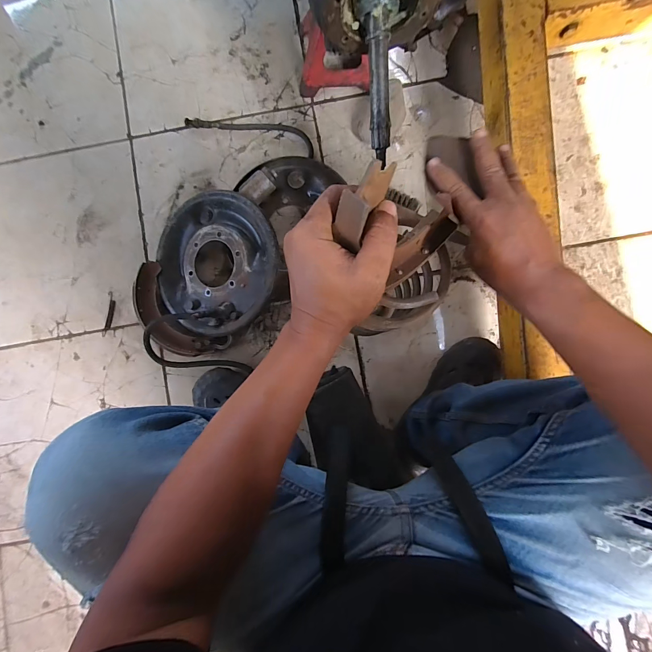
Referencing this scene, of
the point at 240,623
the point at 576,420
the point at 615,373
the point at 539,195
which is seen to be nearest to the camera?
the point at 615,373

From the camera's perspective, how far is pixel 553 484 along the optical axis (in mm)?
333

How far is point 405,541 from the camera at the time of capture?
0.359m

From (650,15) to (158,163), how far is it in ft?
3.042

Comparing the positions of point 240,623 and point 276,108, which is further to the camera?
point 276,108

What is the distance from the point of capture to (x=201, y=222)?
0.652 m

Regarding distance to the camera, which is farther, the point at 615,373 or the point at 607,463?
the point at 607,463

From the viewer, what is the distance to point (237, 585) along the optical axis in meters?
0.309

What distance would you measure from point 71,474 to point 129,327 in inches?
20.48

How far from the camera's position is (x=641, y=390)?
0.258 metres

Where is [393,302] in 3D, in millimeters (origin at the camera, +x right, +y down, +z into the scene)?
(77, -28, 382)

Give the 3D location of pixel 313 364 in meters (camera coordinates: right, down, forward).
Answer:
(-0.010, 0.028, 0.249)

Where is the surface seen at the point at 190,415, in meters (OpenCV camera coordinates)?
(-0.141, 0.092, 0.336)

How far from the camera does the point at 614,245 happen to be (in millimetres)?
696

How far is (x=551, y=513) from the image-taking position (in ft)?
1.079

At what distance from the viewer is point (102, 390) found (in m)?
0.678

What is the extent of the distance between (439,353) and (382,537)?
414 mm

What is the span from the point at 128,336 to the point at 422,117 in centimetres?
77.6

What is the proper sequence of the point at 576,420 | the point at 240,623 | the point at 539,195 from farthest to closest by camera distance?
the point at 539,195, the point at 576,420, the point at 240,623

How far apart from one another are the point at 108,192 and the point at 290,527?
29.45 inches

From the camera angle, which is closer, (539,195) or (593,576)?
(593,576)

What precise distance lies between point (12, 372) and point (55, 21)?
0.768 m

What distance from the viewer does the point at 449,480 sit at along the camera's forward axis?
0.387 m
